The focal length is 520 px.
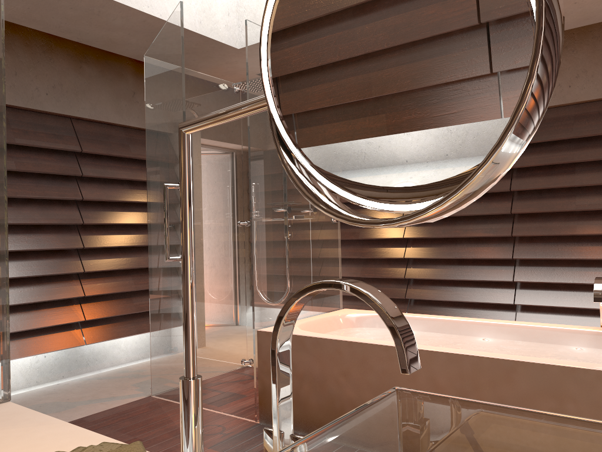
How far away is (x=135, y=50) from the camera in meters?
4.12

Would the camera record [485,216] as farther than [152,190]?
Yes

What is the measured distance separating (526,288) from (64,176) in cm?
385

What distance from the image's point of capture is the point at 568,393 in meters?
1.92

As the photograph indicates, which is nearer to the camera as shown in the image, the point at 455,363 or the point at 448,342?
the point at 455,363

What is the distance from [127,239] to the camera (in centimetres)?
444

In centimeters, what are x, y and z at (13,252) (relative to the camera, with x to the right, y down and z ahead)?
(-207, 19, 375)

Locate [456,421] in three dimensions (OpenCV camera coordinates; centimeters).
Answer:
(18, 23, 62)

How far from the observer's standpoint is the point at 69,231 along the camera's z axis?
13.4 ft

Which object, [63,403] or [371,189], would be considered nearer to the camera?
[371,189]

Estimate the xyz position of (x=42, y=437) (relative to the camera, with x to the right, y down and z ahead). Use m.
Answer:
(-0.53, 0.43, 1.07)

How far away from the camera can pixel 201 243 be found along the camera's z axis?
373cm

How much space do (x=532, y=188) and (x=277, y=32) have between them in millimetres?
4361

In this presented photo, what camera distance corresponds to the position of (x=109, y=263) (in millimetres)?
4286

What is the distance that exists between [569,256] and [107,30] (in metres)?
3.87

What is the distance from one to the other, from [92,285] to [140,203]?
0.85m

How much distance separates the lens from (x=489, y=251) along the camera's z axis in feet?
14.7

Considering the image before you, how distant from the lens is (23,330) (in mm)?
3697

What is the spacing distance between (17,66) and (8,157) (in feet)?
2.23

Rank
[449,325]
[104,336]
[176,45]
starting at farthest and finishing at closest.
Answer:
[104,336]
[449,325]
[176,45]

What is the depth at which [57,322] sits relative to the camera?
3.90 metres

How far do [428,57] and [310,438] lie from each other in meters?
0.38

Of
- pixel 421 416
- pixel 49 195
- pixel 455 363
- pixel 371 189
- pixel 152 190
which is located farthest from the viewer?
pixel 49 195
